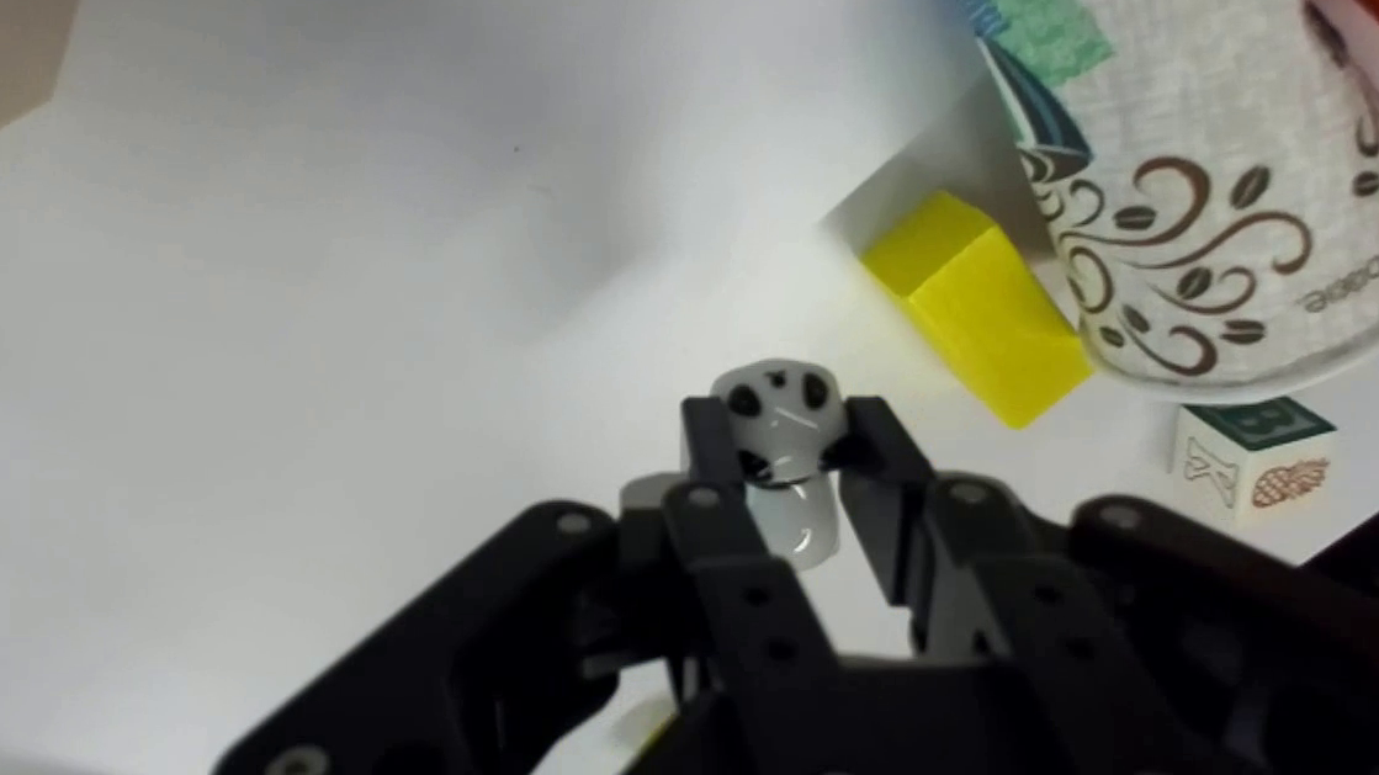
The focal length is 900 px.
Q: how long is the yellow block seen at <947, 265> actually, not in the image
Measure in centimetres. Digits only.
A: 6.5
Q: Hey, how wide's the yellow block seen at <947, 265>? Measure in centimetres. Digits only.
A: 2.9
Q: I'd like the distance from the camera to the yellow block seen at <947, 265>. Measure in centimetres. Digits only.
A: 22.2
